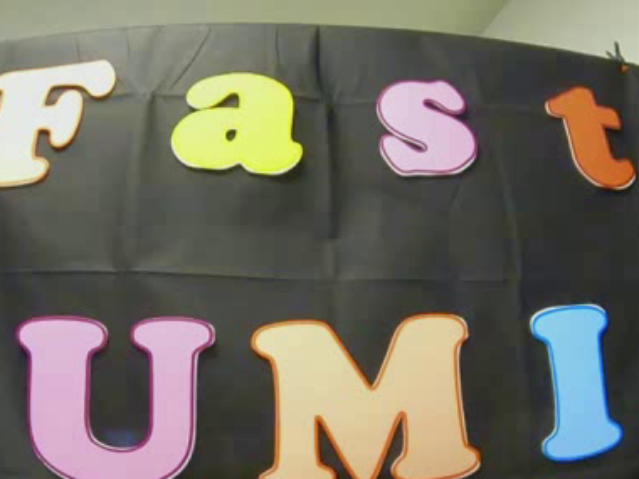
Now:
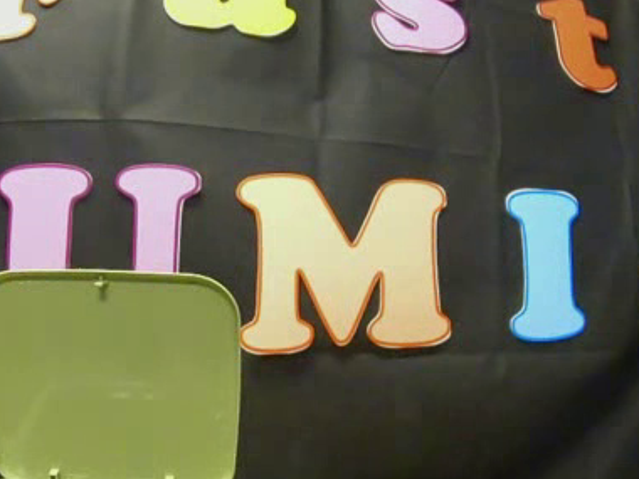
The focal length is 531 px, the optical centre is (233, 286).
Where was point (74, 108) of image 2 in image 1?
[89, 259]
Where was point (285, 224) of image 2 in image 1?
[301, 371]
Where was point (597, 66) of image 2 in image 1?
[613, 160]
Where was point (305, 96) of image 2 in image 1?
[316, 237]
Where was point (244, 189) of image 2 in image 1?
[259, 338]
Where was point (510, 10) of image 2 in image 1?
[518, 114]
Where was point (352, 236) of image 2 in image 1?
[371, 378]
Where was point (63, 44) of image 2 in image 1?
[75, 191]
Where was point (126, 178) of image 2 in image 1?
[141, 332]
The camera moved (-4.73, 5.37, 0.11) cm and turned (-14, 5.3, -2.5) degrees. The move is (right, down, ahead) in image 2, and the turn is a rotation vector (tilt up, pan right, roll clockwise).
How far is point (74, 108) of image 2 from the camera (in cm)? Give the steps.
Same point in image 1: (89, 259)
Lens distortion: too large to triangulate
Depth ≈ 74.0 cm
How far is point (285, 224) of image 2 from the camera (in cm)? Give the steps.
Same point in image 1: (301, 371)
Lens distortion: too large to triangulate
Depth ≈ 75.6 cm
